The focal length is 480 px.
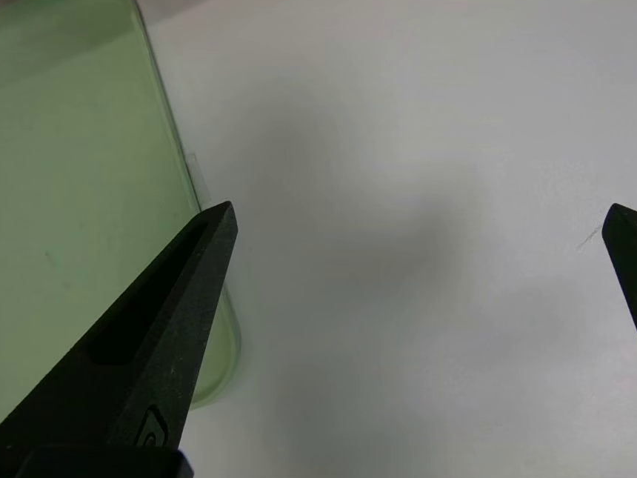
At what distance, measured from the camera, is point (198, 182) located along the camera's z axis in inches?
11.68

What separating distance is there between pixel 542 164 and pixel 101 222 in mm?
261

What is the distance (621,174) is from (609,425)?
0.128m

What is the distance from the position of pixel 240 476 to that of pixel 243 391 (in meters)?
0.048

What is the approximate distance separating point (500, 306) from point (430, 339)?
0.134 feet

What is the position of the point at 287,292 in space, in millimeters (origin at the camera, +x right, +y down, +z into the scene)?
(-17, 30, 277)

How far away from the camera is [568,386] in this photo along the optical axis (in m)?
0.231

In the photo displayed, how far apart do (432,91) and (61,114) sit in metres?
0.232

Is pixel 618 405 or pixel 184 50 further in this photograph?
pixel 184 50

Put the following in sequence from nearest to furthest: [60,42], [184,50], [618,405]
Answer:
[618,405]
[184,50]
[60,42]

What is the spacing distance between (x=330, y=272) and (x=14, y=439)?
21.0 cm

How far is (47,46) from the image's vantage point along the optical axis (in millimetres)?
328

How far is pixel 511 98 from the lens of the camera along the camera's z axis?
247mm

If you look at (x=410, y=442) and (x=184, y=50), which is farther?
(x=184, y=50)

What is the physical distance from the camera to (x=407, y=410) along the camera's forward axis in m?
0.254

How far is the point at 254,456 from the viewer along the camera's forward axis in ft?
0.913

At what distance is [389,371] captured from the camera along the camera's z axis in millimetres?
258

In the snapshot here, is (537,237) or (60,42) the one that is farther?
(60,42)

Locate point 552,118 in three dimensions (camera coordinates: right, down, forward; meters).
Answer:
(0.123, -0.064, 0.240)

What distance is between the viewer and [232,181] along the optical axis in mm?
290

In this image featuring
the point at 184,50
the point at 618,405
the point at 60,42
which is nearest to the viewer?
the point at 618,405

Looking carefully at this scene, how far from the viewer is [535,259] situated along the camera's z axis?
23.9 centimetres

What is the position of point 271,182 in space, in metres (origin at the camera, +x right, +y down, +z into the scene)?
(-0.026, -0.032, 0.283)
